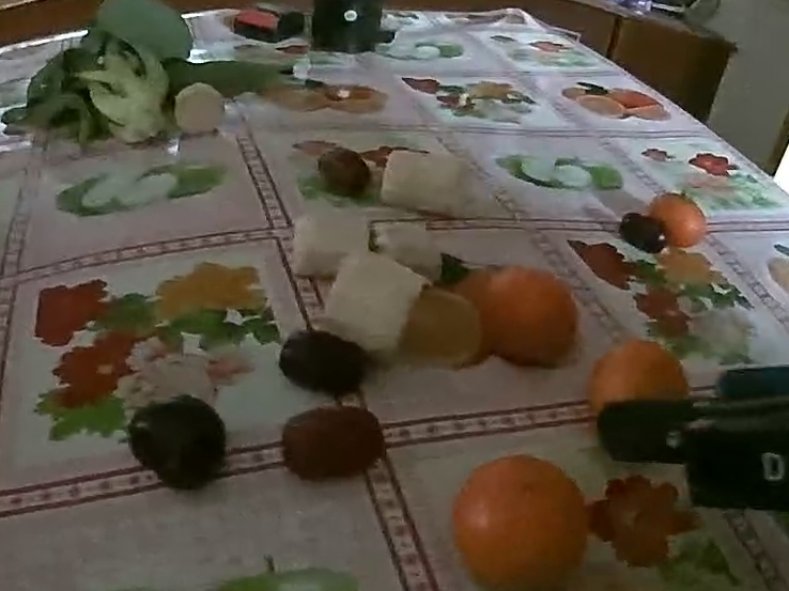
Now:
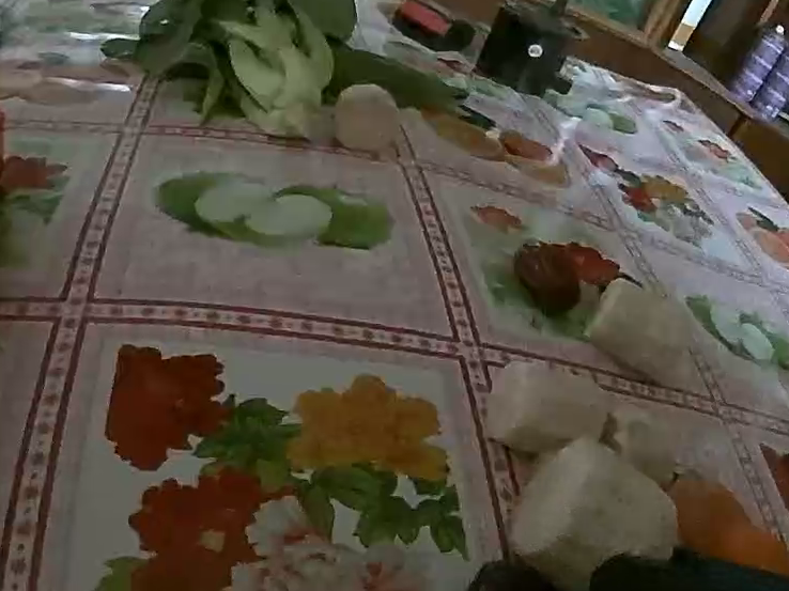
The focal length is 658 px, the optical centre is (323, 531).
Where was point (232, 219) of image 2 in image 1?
[108, 201]
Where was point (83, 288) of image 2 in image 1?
[13, 267]
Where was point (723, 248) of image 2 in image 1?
[544, 118]
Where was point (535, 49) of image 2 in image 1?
[350, 14]
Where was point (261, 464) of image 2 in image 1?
[135, 324]
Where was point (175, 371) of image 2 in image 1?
[77, 293]
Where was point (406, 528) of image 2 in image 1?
[236, 336]
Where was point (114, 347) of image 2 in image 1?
[37, 292]
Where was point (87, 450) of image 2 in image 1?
[24, 346]
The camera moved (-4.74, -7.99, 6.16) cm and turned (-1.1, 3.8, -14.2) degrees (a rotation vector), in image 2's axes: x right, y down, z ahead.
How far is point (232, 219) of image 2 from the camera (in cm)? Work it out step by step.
Same point in image 1: (108, 201)
Lens distortion: too large to triangulate
Estimated depth ≈ 20.5 cm
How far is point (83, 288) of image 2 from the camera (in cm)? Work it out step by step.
Same point in image 1: (13, 267)
Lens distortion: too large to triangulate
Estimated depth ≈ 17.4 cm
